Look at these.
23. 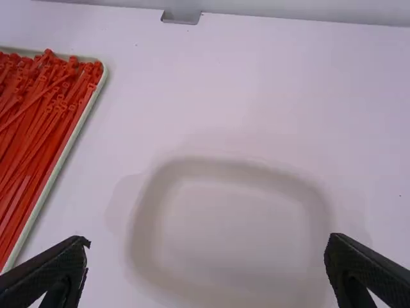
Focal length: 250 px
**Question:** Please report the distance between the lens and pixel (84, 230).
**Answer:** 27.8 cm

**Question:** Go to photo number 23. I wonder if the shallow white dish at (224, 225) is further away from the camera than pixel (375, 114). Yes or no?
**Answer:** No

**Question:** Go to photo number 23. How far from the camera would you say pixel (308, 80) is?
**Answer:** 33.7 cm

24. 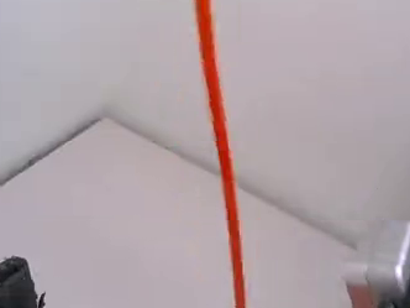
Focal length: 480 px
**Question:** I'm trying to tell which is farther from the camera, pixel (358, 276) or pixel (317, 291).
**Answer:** Pixel (317, 291)

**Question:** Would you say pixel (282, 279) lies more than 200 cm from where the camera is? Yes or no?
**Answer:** No

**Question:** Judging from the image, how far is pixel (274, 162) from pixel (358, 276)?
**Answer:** 81.7 cm

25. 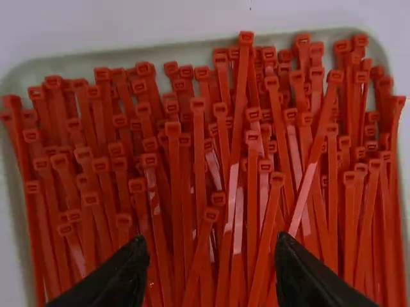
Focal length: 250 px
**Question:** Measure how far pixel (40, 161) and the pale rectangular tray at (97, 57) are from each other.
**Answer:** 7.3 cm

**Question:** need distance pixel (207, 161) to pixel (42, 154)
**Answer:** 10.1 cm

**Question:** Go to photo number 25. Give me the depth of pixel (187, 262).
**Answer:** 15.7 cm

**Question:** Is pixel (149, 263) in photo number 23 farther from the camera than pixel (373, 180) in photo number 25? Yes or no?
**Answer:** Yes

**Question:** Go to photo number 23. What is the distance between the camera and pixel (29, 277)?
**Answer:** 6.6 cm

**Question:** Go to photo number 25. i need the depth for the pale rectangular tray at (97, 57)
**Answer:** 15.9 cm

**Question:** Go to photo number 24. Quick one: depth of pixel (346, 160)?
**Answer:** 95.6 cm

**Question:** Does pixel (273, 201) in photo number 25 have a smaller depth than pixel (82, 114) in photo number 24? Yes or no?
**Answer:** Yes

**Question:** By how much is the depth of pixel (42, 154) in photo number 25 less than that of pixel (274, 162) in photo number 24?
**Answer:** 85.3 cm

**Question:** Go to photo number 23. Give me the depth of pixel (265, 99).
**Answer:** 33.0 cm

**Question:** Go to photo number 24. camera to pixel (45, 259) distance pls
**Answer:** 69.2 cm

